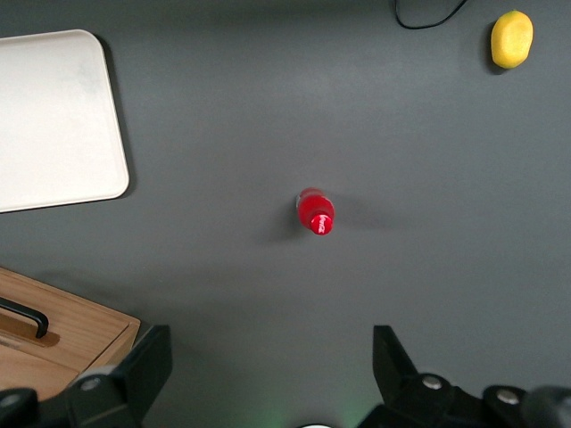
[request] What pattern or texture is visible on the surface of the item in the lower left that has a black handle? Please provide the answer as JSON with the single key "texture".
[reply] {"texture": "wood grain"}
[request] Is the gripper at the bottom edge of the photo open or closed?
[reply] It is open.
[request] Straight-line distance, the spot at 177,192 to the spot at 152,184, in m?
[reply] approximately 0.044 m
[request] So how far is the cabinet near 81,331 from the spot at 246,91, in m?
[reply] approximately 0.472 m
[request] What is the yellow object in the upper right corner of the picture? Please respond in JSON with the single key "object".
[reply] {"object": "a yellow, rounded, lemon-like item"}
